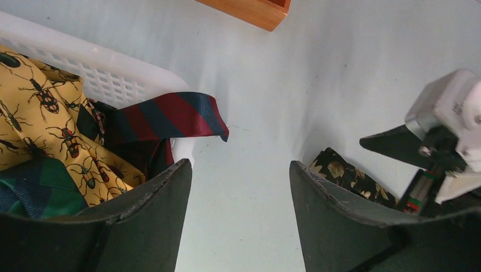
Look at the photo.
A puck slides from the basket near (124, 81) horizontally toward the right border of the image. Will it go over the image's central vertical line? Yes
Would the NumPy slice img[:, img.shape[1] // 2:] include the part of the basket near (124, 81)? No
